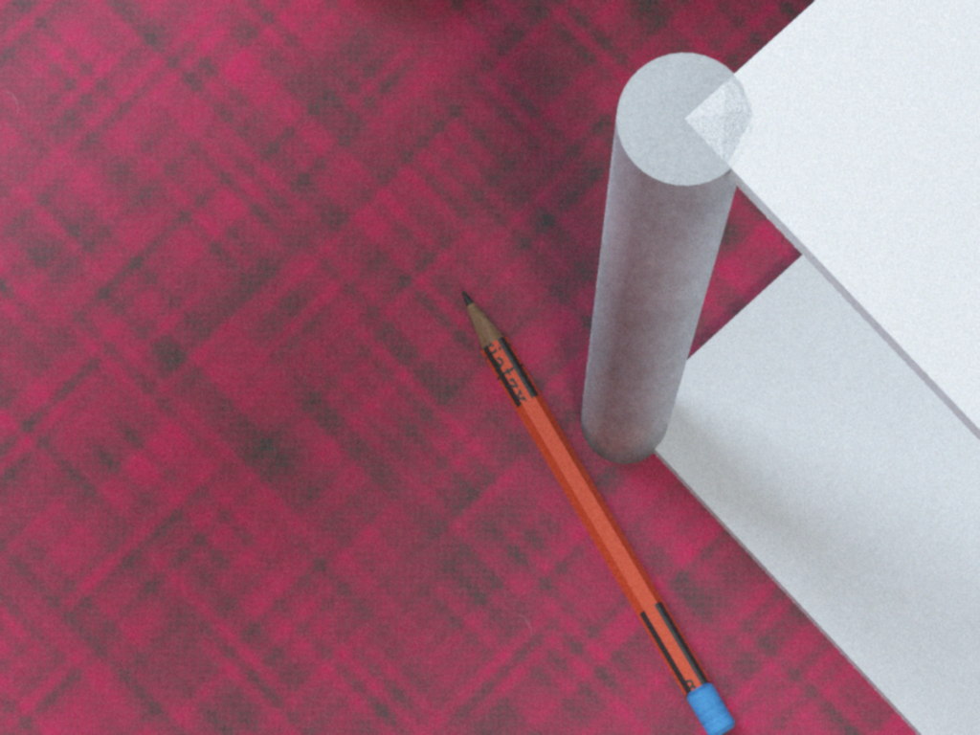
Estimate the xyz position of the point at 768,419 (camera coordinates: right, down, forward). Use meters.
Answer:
(0.069, 0.013, 0.882)

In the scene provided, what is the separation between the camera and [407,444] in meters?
0.889

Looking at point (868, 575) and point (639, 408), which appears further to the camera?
point (868, 575)

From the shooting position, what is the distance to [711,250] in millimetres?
637

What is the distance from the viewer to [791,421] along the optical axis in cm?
88.2

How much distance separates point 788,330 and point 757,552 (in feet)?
0.183

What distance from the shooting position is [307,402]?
0.891 m

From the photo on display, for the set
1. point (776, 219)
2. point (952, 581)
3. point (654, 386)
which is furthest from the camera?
point (952, 581)

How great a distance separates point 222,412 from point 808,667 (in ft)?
0.519

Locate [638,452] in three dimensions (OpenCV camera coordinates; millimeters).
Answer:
(36, 21, 870)

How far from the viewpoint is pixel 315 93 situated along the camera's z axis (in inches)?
35.58

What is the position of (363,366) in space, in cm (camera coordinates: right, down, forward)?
(-3.2, 0.0, 89.2)

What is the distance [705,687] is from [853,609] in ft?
0.134

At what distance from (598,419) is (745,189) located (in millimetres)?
268

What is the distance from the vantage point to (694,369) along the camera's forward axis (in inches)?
34.83

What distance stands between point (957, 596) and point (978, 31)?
32.5 centimetres

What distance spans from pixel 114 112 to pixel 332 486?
11.0cm

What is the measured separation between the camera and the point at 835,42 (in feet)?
1.872

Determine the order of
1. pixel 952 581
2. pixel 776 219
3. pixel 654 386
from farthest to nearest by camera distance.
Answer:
pixel 952 581, pixel 654 386, pixel 776 219

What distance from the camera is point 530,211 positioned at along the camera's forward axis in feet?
2.947

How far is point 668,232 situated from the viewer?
604 mm

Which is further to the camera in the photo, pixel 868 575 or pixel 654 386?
pixel 868 575

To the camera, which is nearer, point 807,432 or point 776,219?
point 776,219
